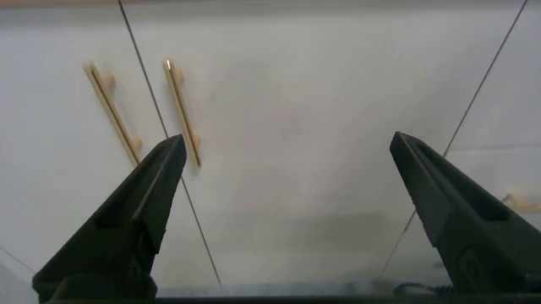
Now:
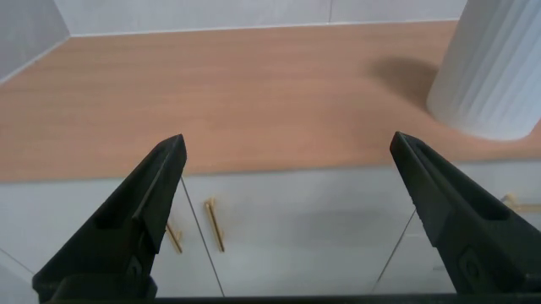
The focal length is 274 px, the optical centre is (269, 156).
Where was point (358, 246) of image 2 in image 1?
[389, 167]
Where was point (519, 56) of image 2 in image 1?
out of view
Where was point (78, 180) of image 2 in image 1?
out of view
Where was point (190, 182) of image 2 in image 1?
out of view
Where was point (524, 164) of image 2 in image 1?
out of view
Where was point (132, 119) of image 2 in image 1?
out of view
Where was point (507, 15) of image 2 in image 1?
out of view
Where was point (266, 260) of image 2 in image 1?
[258, 192]
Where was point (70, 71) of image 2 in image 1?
out of view
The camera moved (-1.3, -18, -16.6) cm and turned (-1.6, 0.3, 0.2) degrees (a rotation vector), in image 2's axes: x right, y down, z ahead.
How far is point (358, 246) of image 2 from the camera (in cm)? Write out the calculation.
In image 1: (389, 167)
Lens distortion: small
Corrected for the turn = (389, 167) rotated by (1.6, -0.3, -0.2) degrees = (387, 159)
Shift in y = 159 − 246 = -87 px
Pixels from centre = 159 − 156 = 3 px
Depth = (focal length × move down − pixels from centre × move ahead) ÷ shift = (274 × (-18) − 3 × (-16.6)) ÷ (-87) = (-4932 − (-49.8)) ÷ (-87) = -4882.2 ÷ (-87) = 56.1 cm
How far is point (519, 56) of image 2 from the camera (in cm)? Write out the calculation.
In image 1: out of view, so can't triangulate
Estimated depth ≈ 31.0 cm
